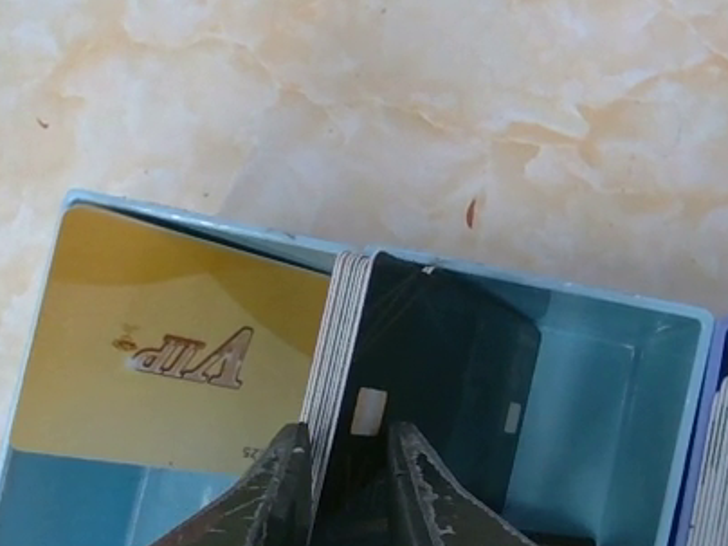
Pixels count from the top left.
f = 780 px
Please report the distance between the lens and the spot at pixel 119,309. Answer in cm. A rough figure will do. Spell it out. seventeen centimetres
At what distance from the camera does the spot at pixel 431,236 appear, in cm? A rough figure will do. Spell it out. twenty-four centimetres
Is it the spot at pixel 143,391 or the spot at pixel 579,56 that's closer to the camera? the spot at pixel 143,391
